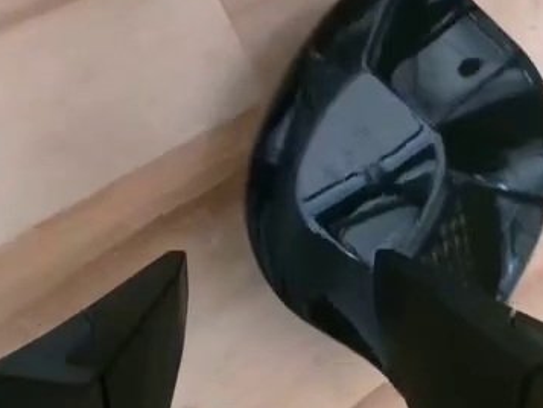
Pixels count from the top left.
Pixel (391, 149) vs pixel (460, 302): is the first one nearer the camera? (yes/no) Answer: No
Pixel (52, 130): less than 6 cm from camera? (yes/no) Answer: No
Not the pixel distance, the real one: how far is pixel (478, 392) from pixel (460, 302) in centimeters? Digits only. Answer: 1.4
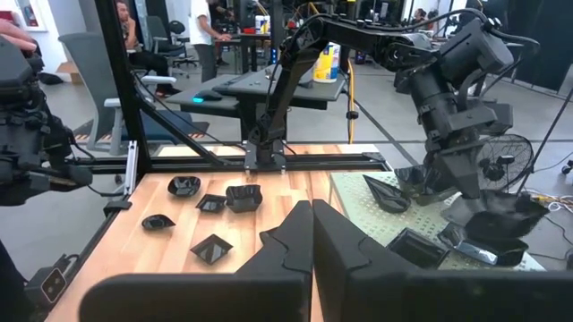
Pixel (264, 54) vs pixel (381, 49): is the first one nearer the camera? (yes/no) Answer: No
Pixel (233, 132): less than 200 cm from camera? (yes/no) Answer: No
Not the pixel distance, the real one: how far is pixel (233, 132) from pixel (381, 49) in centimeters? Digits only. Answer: 284.4
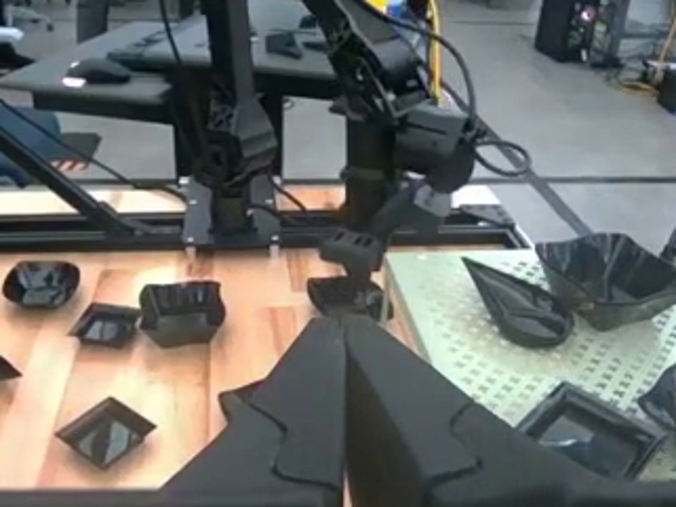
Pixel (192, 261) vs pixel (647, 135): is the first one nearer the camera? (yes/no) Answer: Yes
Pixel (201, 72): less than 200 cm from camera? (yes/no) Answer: Yes
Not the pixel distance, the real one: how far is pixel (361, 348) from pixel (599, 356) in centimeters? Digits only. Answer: 43.4
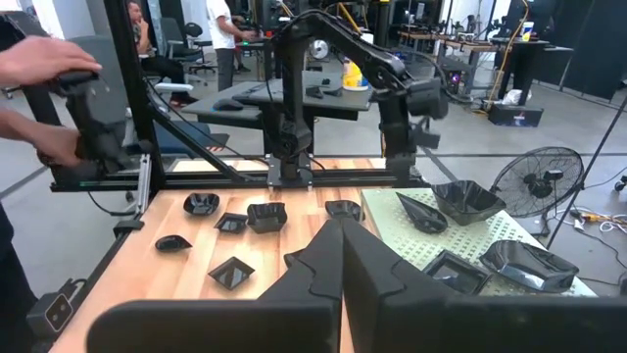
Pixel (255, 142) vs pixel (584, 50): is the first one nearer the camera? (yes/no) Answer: Yes
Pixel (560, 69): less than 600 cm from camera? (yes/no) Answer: Yes
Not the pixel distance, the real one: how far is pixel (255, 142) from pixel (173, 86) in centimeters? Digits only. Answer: 122.7
